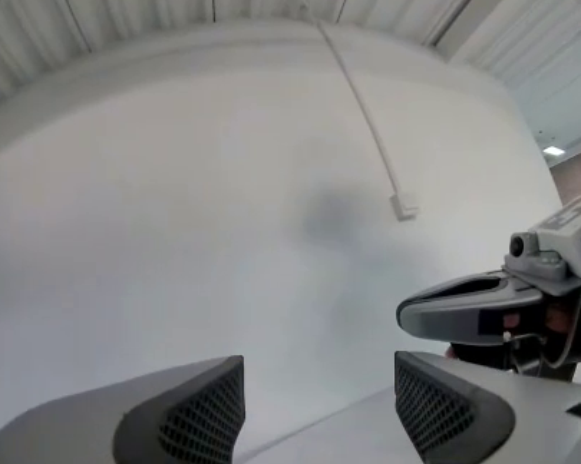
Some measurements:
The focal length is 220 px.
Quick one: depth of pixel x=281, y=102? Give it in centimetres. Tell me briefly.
Approximately 78.0 centimeters.
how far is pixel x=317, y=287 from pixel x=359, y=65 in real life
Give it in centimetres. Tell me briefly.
108.3 centimeters
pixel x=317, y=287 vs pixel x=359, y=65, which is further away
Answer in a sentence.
It's pixel x=359, y=65.
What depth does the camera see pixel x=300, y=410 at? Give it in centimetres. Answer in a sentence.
The depth is 51.0 centimeters.
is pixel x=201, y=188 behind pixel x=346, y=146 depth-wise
No.
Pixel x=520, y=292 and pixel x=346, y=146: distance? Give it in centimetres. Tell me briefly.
~75.5 centimeters
